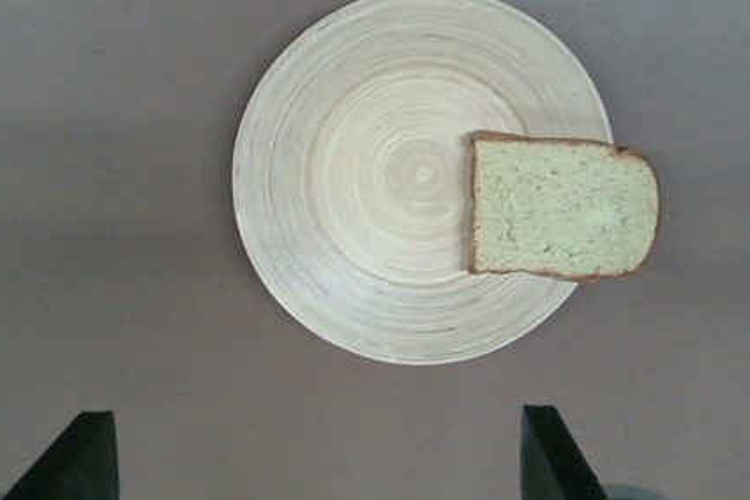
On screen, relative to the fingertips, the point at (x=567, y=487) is lower.
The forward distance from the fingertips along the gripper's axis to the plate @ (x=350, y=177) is 40.4 cm.
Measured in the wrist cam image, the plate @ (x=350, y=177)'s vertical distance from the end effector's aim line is 1.5 cm up.
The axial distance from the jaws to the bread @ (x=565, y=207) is 36.5 cm.
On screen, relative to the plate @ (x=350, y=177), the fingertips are lower.
